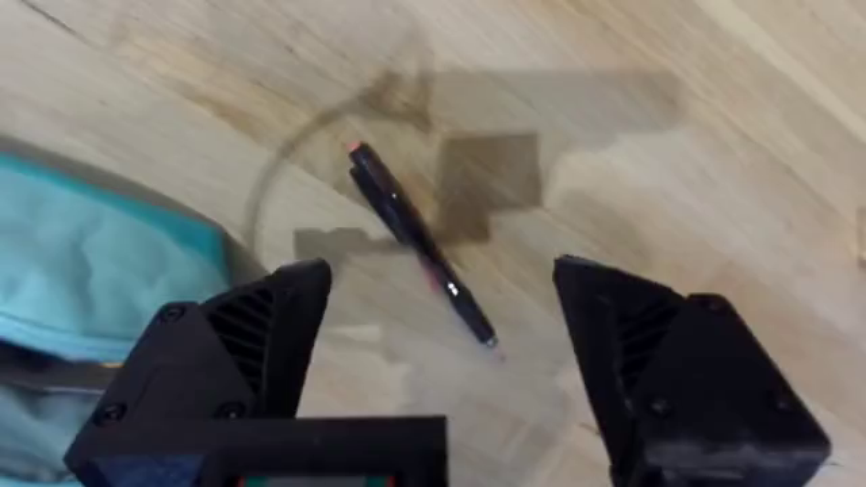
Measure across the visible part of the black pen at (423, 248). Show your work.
True size ≈ 14.5 cm
Endpoints: (350, 146), (499, 354)
Size in the image = √((499 − 350)² + (354 − 146)²) = 256 px
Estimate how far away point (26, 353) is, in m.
0.227
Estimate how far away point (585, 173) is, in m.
0.269
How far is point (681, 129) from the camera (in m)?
0.268
